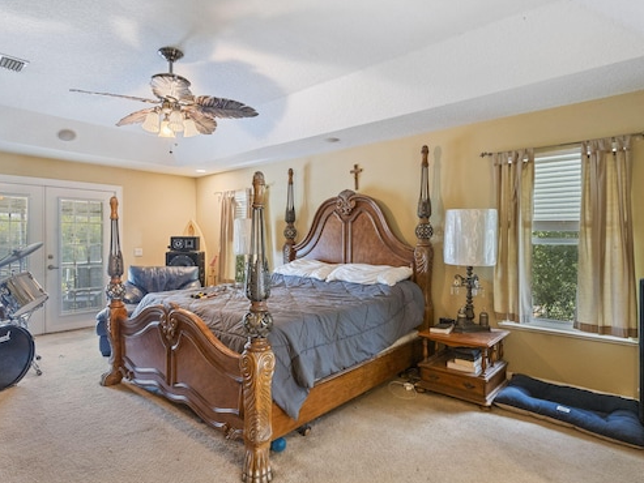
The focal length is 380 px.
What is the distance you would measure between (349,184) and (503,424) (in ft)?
9.69

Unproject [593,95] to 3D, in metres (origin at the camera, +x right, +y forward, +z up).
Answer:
(2.12, 3.04, 1.14)

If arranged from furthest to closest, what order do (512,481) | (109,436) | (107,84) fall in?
(107,84) > (109,436) > (512,481)

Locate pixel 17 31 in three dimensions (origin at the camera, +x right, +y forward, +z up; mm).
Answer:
(-2226, 2696, 1528)

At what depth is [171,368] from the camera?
274 cm

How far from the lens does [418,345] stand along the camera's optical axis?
3.78 m

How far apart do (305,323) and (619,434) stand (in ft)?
6.96

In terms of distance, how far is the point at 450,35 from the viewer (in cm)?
291

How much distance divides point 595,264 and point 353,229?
7.52ft

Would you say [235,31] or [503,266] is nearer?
[235,31]

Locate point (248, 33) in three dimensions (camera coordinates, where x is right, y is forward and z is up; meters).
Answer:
(-0.55, 2.79, 1.54)

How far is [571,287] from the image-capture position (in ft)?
10.8

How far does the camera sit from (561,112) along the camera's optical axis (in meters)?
3.26

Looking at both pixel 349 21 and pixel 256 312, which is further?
pixel 349 21

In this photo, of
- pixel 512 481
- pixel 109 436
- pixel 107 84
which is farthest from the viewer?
pixel 107 84

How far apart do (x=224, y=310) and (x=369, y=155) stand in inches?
104

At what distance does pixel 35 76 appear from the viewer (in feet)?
11.3

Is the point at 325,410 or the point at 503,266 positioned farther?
the point at 503,266

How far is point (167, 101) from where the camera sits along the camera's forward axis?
9.49 feet

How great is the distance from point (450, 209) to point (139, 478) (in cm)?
318

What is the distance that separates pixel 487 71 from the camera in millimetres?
2896

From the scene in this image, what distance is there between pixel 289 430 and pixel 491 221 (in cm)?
228

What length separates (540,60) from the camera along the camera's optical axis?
8.84 feet
